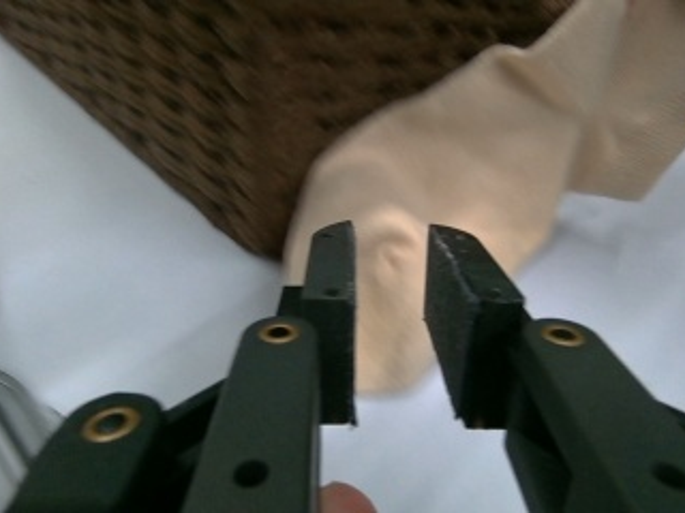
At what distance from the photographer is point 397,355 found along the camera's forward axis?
131 millimetres

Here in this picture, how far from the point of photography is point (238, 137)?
13.6 centimetres

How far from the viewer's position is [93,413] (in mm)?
58

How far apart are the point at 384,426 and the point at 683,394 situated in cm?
10.1

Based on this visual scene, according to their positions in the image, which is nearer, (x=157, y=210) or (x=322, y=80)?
(x=322, y=80)

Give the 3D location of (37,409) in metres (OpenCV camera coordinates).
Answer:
(-0.083, 0.042, 0.125)

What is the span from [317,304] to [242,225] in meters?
0.097

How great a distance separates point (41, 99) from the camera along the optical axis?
23.3 centimetres

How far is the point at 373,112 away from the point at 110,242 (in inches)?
4.22

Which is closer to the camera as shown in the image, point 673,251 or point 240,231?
point 240,231

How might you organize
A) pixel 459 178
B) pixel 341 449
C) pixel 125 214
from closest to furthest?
pixel 341 449, pixel 459 178, pixel 125 214

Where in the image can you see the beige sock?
(491, 180)

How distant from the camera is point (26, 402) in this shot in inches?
4.96

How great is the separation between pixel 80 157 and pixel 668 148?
9.51 inches

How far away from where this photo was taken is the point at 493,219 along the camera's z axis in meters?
0.168

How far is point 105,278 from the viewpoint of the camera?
0.522ft

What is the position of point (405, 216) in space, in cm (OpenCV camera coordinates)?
(2.0, -1.2, 14.5)

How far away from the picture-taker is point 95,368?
136mm
